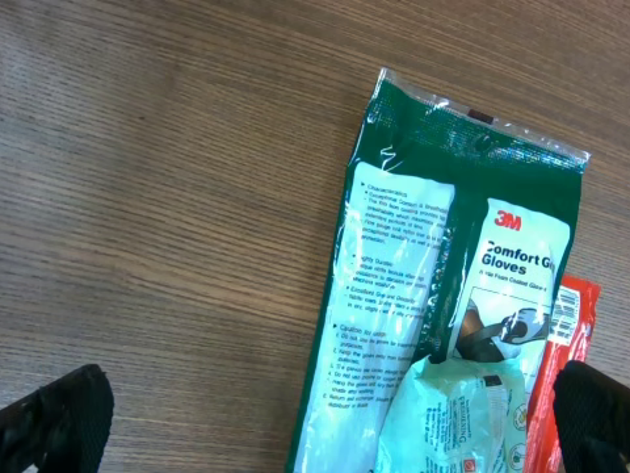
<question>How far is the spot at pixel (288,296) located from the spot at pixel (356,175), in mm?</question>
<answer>About 66 mm.</answer>
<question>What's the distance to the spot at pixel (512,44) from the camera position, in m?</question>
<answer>About 0.230 m.</answer>
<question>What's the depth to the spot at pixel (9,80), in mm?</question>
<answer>About 180 mm.</answer>
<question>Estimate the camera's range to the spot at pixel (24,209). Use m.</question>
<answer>About 0.181 m.</answer>
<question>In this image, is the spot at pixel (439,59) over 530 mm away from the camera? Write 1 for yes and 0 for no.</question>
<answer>0</answer>
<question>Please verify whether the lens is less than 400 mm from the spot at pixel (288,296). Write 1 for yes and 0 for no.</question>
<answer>1</answer>
